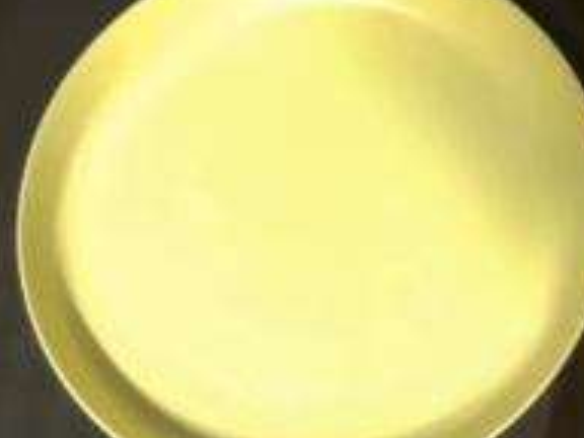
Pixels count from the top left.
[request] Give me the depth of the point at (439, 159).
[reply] about 13.1 inches
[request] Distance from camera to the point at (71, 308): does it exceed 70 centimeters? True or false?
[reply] false
